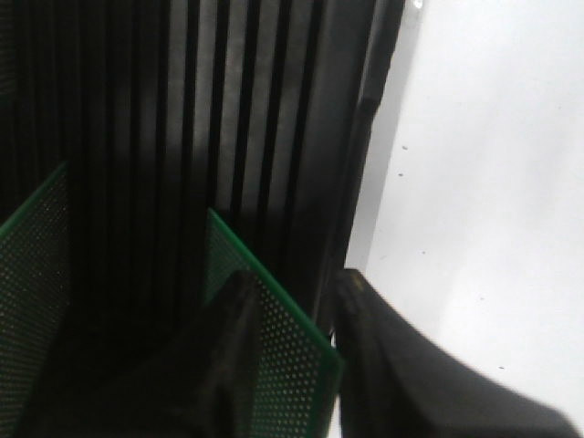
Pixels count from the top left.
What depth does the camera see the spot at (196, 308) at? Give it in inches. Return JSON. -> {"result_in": 6.6}
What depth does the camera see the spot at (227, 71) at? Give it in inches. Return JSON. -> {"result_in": 5.6}
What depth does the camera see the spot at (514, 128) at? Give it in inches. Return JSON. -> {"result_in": 6.0}
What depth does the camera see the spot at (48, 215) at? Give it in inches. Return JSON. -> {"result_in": 6.0}
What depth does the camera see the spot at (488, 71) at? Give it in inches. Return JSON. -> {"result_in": 5.9}
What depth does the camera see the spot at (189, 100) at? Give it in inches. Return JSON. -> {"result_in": 5.9}
